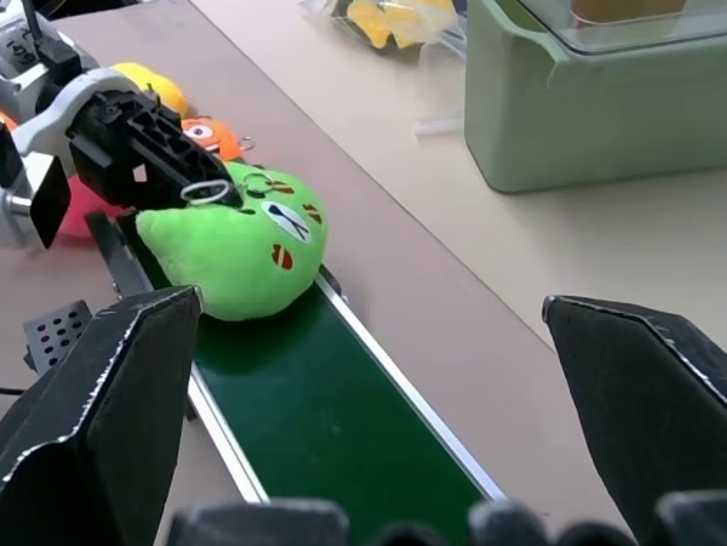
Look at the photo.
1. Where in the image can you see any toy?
(242, 243)
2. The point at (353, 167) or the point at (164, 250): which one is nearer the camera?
point at (164, 250)
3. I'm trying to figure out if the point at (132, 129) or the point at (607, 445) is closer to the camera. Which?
point at (607, 445)
